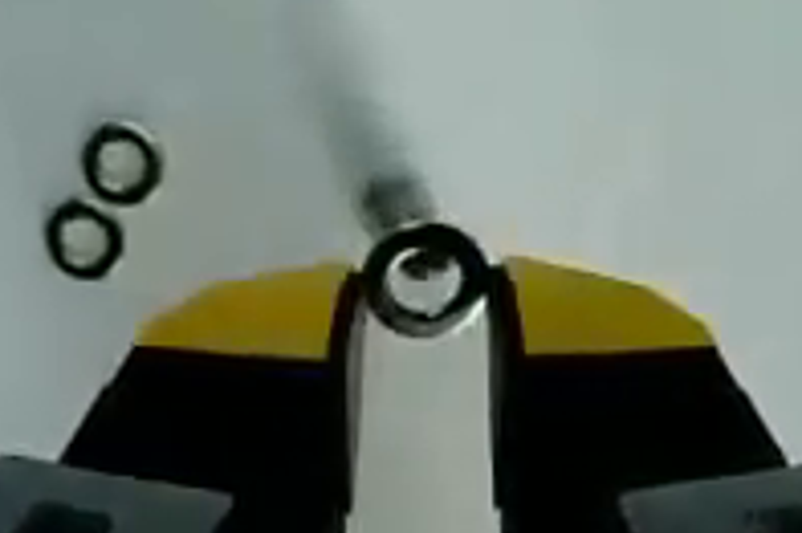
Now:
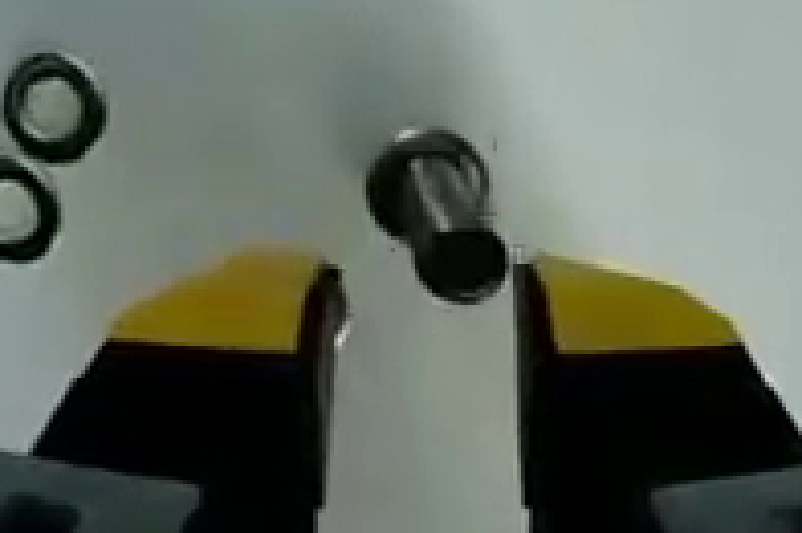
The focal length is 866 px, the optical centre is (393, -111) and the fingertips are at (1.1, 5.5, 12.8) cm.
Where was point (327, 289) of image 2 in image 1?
[354, 295]
